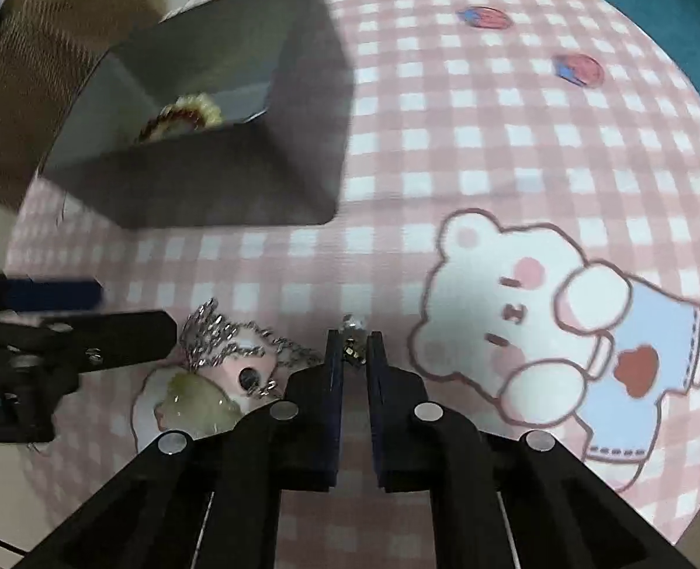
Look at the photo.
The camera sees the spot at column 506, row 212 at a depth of 13.2 cm.
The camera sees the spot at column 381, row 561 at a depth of 10.8 cm.
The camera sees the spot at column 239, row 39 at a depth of 15.1 cm.
